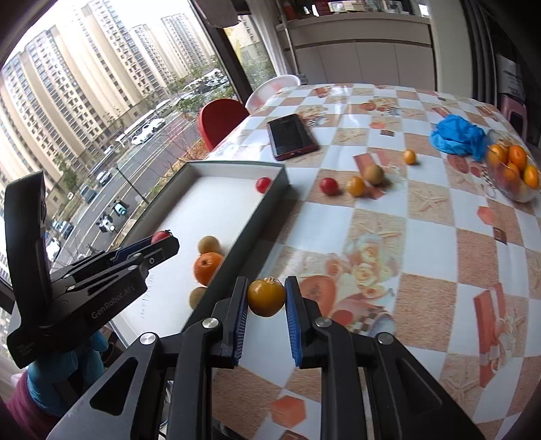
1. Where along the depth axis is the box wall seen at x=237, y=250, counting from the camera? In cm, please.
~20.7cm
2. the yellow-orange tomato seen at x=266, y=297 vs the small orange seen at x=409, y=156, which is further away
the small orange
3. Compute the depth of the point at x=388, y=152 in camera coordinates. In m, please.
~0.254m
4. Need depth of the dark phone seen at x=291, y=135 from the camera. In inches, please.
~13.6in
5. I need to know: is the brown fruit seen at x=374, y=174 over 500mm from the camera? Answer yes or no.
no
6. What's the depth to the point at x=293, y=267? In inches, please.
~8.0in
